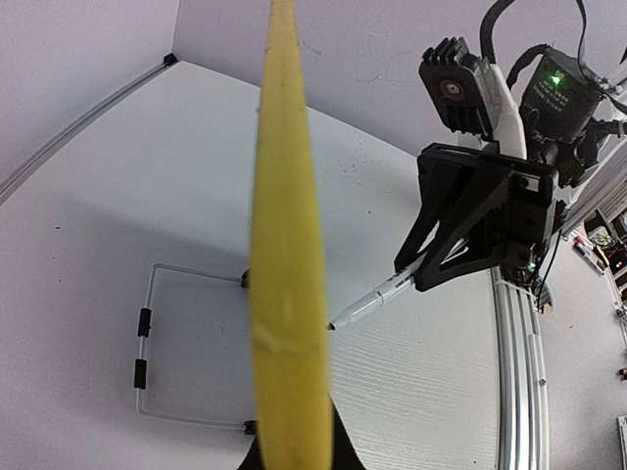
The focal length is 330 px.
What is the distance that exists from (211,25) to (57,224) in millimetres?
521

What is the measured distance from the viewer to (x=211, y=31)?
0.613 m

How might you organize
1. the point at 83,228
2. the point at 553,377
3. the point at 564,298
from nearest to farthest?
the point at 83,228 < the point at 553,377 < the point at 564,298

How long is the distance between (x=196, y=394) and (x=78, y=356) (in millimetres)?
121

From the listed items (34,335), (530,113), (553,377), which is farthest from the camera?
(553,377)

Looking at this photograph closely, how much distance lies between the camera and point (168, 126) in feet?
1.603

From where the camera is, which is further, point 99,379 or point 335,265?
point 335,265

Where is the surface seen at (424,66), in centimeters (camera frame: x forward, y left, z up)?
(15.9, -6.5, 8.8)

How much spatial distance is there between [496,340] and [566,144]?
0.317m

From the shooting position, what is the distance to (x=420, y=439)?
0.304m

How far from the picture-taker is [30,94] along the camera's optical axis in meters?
0.334

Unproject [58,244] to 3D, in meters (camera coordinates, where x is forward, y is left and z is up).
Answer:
(0.312, 0.284, -0.018)

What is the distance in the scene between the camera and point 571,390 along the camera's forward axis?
399 mm

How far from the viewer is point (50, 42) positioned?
1.055 ft

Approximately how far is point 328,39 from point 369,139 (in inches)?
8.52

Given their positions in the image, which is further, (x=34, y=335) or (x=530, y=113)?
(x=34, y=335)

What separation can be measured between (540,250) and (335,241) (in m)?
0.284

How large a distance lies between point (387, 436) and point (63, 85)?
64.7cm

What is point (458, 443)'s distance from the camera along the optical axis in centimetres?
30.9

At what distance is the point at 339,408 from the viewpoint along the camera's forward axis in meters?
0.305

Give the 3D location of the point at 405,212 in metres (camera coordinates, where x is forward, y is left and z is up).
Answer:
(0.533, -0.165, 0.026)

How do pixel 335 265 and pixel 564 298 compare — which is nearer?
pixel 335 265

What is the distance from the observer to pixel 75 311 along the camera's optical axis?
0.277m
